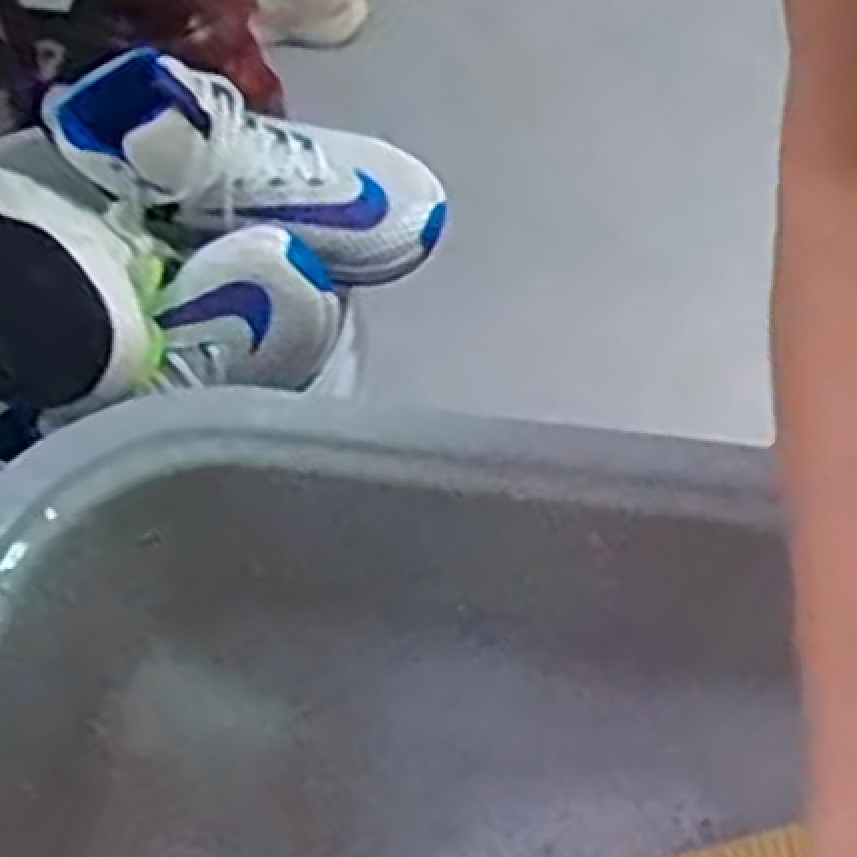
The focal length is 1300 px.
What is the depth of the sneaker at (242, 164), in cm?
82.9
